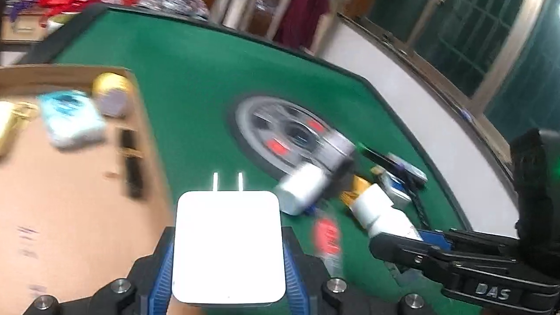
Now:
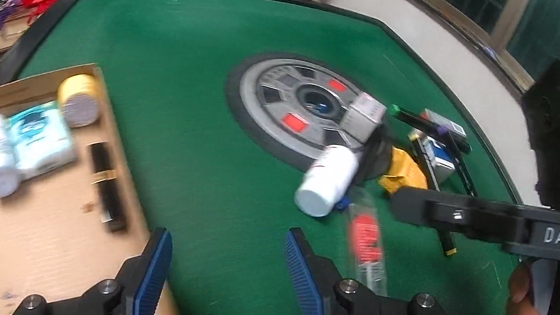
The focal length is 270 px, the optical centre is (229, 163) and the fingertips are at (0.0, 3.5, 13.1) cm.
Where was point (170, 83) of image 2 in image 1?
[181, 98]
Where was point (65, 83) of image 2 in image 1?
[102, 77]
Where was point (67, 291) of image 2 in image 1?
[83, 236]
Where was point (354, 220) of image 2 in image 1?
[319, 221]
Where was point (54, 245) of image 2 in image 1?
[78, 199]
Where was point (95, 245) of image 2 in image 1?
[116, 205]
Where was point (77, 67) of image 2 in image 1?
[113, 67]
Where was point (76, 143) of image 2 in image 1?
[105, 126]
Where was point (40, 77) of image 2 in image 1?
[77, 68]
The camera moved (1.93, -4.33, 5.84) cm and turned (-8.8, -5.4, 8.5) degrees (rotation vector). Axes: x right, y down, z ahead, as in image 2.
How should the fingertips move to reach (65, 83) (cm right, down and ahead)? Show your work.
In image 1: (102, 77)
Lens distortion: too large to triangulate
Depth by eye ~ 21.2 cm
Right of the camera ~ -15.4 cm
Down from the camera ~ -7.5 cm
From the fingertips = (right, down, depth) - fingertips = (-15.4, -7.5, 21.2) - (0.0, 3.5, 13.1) = (-15.4, -11.0, 8.1) cm
Between the fingers? no
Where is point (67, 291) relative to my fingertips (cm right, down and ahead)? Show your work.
In image 1: (83, 236)
Lens distortion: too large to triangulate
Depth by eye ~ 13.9 cm
Right of the camera ~ -10.6 cm
Down from the camera ~ 8.5 cm
From the fingertips = (right, down, depth) - fingertips = (-10.6, 8.5, 13.9) - (0.0, 3.5, 13.1) = (-10.6, 5.0, 0.8) cm
Between the fingers? no
